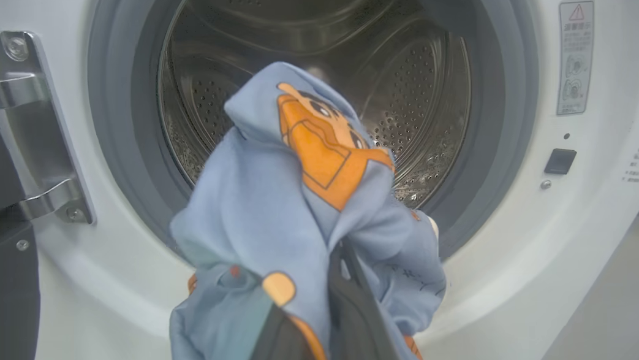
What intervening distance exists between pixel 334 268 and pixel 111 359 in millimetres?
350

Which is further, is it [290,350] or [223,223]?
[223,223]

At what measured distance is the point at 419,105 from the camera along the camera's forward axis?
58.8 cm

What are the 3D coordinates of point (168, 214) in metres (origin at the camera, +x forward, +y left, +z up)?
(0.254, 0.126, -0.030)

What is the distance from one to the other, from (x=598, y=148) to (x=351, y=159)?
0.268 m

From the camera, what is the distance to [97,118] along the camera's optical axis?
0.219 m

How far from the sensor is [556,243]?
10.52 inches

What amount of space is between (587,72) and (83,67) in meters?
0.360

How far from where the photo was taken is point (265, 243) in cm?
8.2

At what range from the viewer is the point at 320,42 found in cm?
51.6

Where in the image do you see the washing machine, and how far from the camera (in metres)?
[602, 64], 0.216 metres

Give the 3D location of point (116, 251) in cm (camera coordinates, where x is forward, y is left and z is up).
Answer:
(26.6, 18.0, -6.3)

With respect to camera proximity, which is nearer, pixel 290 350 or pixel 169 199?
pixel 290 350

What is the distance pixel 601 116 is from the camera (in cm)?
23.0

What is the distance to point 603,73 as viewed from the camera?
21.8 cm

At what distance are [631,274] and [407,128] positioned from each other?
3.055 ft

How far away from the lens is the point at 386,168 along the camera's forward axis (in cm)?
9.9
